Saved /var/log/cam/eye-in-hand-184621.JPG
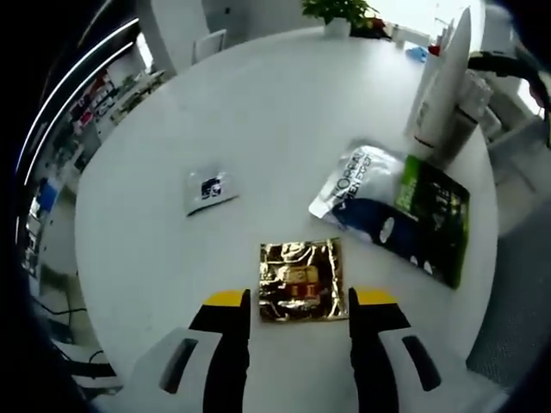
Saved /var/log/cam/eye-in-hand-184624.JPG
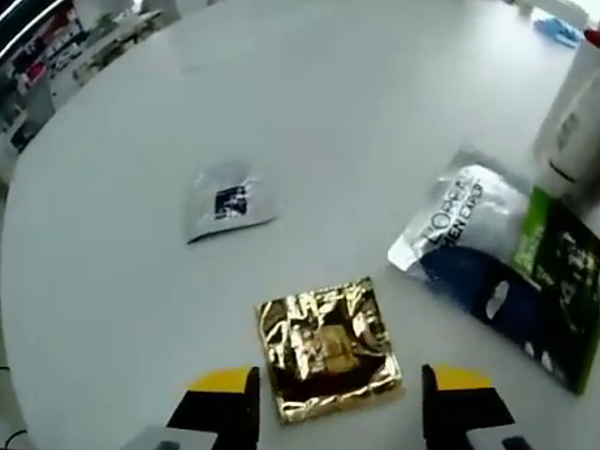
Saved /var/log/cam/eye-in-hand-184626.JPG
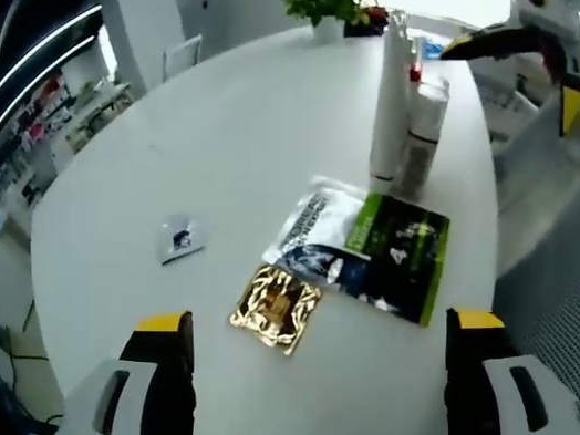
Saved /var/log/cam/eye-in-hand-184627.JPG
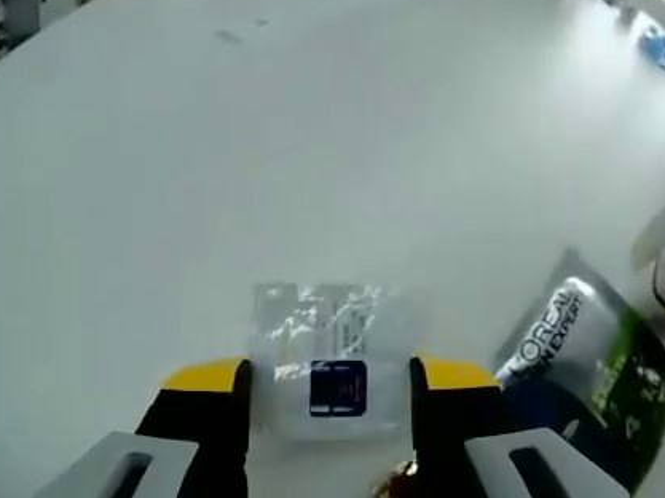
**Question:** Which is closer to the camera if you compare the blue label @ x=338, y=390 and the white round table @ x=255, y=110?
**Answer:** blue label

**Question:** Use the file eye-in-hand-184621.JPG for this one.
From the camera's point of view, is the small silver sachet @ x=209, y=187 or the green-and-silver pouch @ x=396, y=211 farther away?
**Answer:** small silver sachet

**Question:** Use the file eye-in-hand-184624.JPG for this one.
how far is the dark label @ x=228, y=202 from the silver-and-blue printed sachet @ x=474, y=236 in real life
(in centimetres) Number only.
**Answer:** 15.4

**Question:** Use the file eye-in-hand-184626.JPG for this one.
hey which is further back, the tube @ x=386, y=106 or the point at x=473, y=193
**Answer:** point at x=473, y=193

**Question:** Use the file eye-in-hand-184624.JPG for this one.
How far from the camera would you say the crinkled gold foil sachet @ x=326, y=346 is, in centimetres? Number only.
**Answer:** 12.3

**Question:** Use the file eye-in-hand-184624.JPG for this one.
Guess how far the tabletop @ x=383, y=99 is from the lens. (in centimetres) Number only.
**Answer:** 21.3

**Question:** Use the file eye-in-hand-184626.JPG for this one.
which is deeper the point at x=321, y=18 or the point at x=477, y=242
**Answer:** point at x=321, y=18

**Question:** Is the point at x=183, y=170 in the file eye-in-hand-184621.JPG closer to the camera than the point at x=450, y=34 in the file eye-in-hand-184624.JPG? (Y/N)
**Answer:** Y.

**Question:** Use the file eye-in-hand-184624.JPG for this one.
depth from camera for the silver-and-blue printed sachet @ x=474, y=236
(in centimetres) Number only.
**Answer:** 13.5

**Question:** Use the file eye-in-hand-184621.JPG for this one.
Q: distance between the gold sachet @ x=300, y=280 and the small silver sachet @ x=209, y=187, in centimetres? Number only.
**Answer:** 13.0

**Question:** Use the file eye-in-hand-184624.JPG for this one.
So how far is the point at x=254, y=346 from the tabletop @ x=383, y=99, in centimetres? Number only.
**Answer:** 21.2

